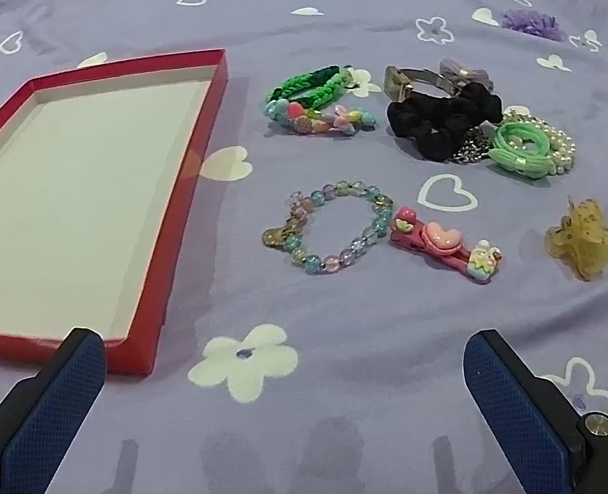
1. Find the distance between the spot at pixel x=114, y=252 and the camera. (Unit: inches)
8.7
2. the spot at pixel x=604, y=268 further than 5 inches from cam
Yes or no?
yes
3. Estimate how far from the lens the spot at pixel x=81, y=264 is. (Unit: inches)
8.6
4. Any idea how far the spot at pixel x=61, y=330 is from the spot at pixel x=114, y=252 in inches?
2.2
5. How far is the spot at pixel x=282, y=254 from me, looking through this camera in inches?
8.6
6. What distance is the spot at pixel x=61, y=330 from the camera at in inches?
7.4
7. camera to the spot at pixel x=9, y=112 distance pls
(Unit: inches)
12.6
8. Compute the depth of the spot at pixel x=125, y=234 in camera coordinates. (Unit: inches)
9.1
